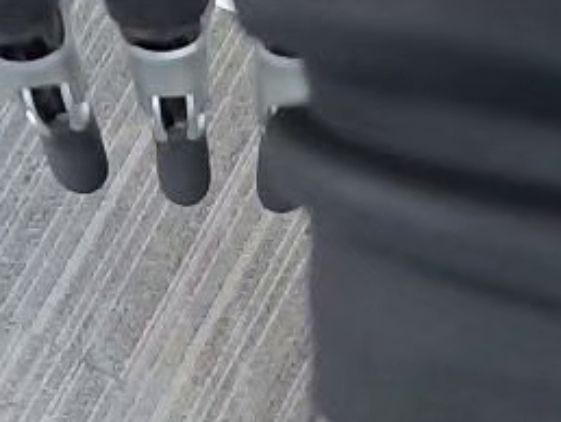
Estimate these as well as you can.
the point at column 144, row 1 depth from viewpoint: 10.1 cm
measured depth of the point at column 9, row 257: 58.6 cm
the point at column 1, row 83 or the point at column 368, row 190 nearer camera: the point at column 368, row 190
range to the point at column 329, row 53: 6.1 cm
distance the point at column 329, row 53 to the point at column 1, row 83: 63.0 cm
